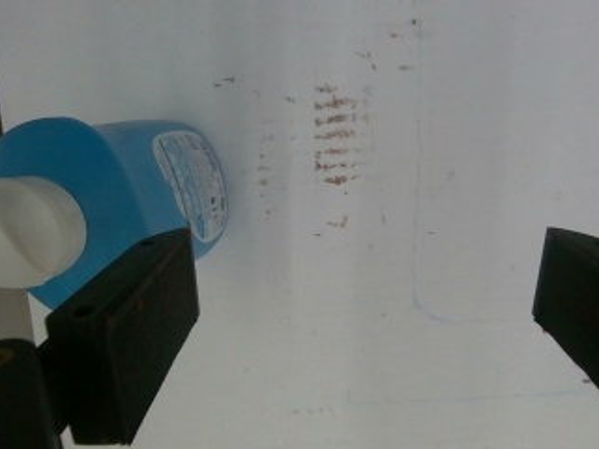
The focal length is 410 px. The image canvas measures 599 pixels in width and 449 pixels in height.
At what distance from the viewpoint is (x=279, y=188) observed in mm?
308

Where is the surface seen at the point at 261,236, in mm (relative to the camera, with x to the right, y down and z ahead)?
(-29, 9, 315)

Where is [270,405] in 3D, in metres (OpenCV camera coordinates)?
(-0.024, 0.152, 0.343)

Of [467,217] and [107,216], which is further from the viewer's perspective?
[467,217]

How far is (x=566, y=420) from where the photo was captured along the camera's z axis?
34.3cm

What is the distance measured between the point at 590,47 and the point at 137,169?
322 mm

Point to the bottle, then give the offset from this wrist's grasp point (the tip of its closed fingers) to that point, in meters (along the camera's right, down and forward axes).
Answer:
[118, 188], offset (-0.080, -0.019, 0.037)

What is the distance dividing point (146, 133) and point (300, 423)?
10.66 inches

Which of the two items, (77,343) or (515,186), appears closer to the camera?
(77,343)

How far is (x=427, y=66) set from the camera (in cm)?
28.9

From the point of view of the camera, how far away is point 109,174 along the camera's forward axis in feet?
0.483

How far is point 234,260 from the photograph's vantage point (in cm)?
32.0

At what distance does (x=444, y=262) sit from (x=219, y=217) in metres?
0.177

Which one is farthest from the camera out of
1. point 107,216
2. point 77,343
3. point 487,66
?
point 487,66

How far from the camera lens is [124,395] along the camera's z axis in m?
0.068

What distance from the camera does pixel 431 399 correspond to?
0.341 m

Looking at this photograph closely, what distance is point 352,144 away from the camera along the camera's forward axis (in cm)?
30.0

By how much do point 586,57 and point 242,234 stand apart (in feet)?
0.949
